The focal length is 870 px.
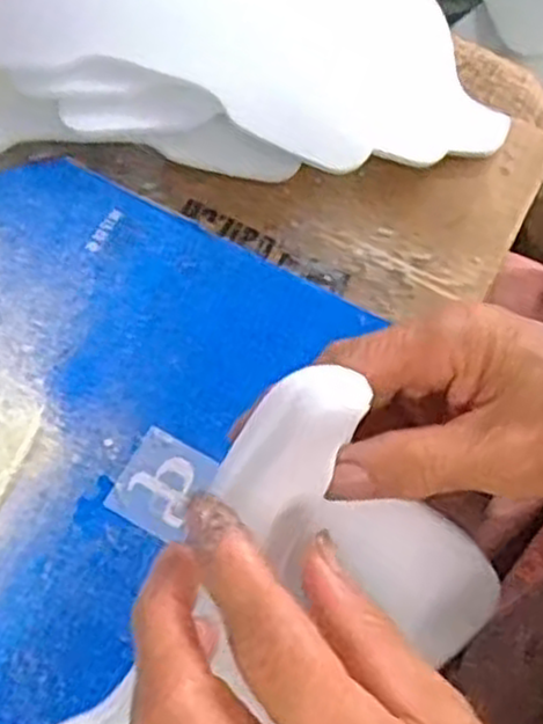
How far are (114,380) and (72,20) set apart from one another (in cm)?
20.6

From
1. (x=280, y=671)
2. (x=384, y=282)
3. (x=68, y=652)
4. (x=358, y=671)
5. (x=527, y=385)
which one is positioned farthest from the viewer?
(x=384, y=282)

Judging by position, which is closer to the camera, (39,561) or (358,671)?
(358,671)

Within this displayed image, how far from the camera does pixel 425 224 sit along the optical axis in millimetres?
477

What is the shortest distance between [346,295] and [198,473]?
0.399 ft

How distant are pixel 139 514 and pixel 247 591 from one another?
216mm

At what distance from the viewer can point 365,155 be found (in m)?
0.470

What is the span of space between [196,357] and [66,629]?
147 mm

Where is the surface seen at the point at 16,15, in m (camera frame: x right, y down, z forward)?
(-0.146, -0.199, 0.491)

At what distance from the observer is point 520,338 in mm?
297

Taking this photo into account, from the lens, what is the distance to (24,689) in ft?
1.388

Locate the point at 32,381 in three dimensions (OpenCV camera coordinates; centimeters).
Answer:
(-12.5, 1.0, 46.2)

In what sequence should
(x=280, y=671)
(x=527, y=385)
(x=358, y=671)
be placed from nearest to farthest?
(x=280, y=671), (x=358, y=671), (x=527, y=385)

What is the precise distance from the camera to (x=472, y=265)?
1.539 ft

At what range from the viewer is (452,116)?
1.612 feet

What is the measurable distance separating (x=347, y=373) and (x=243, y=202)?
226mm

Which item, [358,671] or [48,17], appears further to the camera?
[48,17]

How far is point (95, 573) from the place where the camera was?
43.4 centimetres

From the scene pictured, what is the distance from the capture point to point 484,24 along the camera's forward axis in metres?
0.737

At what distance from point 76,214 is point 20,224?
0.032m

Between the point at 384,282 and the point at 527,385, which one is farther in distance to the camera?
the point at 384,282

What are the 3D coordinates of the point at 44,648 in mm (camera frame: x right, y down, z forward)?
(-108, 136, 428)

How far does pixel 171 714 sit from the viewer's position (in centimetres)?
22.7
